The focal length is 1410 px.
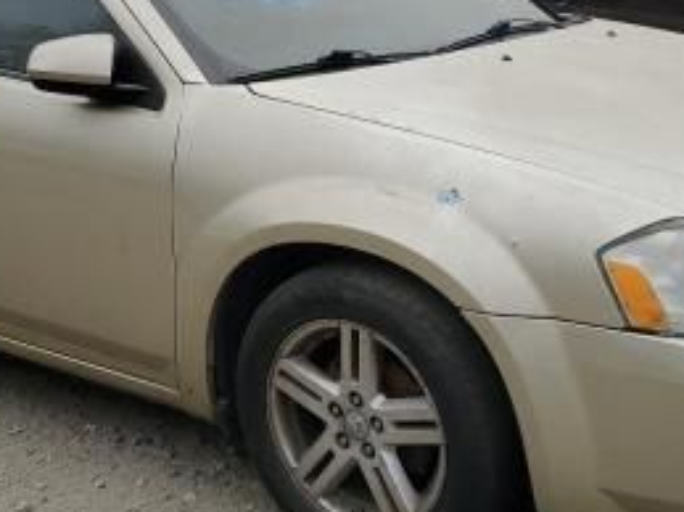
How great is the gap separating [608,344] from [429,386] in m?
0.43

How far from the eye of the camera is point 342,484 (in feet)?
11.3

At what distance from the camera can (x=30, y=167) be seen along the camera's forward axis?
3.80 metres

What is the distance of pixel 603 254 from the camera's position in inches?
114

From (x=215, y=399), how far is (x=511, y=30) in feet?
4.67

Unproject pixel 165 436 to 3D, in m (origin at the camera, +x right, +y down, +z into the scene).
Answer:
(-0.52, 0.53, 4.14)

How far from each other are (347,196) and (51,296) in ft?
3.49

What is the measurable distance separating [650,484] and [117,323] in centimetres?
149

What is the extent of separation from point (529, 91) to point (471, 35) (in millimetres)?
545

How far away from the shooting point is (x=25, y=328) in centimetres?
399

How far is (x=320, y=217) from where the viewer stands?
3.21m

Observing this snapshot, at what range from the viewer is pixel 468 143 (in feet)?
10.4

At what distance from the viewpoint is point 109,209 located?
11.9 ft

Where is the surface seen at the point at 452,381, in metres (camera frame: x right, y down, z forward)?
(0.24, 0.27, 3.05)

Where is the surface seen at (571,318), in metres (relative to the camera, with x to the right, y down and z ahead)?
(0.47, 0.13, 2.92)

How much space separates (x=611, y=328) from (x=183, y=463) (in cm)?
154

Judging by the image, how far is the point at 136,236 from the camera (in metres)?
3.60

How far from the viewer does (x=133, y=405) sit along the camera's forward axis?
4.35 m
